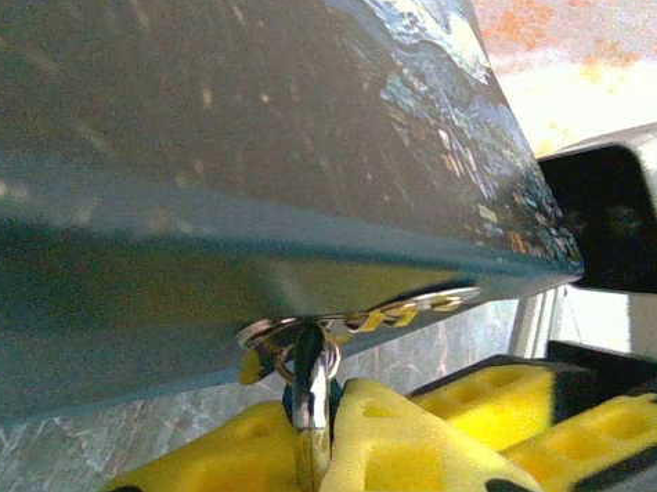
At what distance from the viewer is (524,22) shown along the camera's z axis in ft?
1.80

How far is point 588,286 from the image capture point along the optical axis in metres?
0.17

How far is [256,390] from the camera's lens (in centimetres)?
18.4

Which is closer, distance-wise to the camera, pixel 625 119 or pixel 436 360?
pixel 436 360

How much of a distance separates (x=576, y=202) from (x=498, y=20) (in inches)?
18.31

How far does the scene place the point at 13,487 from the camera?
116 millimetres

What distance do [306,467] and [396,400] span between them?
0.92 inches

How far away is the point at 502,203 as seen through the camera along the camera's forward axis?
108 mm

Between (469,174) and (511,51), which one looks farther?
(511,51)

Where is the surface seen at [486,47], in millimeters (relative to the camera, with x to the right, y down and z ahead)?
(165, -208, 563)

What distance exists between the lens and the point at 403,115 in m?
0.09

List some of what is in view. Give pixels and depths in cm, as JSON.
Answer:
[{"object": "padlock", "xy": [309, 380], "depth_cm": 7.4}]

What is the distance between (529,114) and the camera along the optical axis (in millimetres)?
590

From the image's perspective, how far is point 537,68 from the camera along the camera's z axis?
0.56m

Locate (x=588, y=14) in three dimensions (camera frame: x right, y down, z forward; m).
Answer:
(0.252, -0.225, 0.523)

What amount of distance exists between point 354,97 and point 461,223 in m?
0.03

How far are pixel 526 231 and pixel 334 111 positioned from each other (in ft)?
0.19

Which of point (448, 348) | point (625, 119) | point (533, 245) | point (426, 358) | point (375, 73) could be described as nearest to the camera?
point (375, 73)
